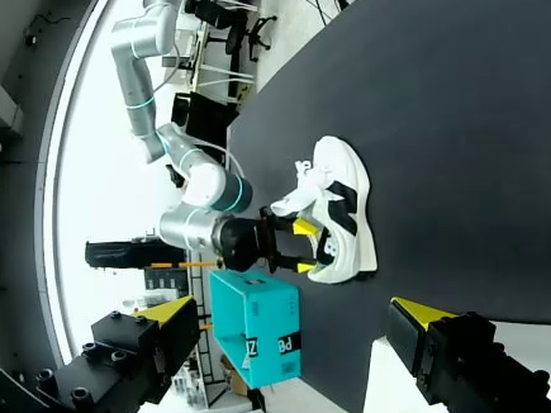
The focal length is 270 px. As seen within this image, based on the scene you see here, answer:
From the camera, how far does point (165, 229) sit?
0.596 meters

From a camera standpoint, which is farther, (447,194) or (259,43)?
(259,43)

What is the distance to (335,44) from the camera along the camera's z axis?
1.846 ft

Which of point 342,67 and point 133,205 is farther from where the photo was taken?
point 133,205

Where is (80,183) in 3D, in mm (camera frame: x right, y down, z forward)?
(-2535, -286, 2785)

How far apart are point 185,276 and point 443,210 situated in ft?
9.793

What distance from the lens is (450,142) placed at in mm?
324

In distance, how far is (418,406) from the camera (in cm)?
20.0

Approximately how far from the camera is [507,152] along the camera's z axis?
0.243 metres

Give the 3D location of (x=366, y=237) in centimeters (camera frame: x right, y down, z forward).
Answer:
(16.3, 5.6, 45.9)

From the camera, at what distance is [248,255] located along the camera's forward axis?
47.7 cm

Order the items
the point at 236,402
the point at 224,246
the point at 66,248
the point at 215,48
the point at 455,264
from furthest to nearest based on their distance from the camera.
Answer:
the point at 215,48
the point at 236,402
the point at 66,248
the point at 224,246
the point at 455,264

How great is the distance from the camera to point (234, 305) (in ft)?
3.321

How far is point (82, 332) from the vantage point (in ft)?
8.541

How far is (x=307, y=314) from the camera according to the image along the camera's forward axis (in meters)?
0.661

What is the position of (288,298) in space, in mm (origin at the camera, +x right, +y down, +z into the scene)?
(31, 244, 683)

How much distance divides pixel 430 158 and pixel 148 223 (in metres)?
3.380

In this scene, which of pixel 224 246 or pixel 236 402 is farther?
pixel 236 402

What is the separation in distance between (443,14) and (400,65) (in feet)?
0.437

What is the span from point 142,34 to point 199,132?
1948 millimetres

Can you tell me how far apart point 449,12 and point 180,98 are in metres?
2.593

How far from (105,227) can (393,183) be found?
3.446 m

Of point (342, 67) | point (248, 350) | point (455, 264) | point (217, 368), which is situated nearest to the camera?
point (455, 264)
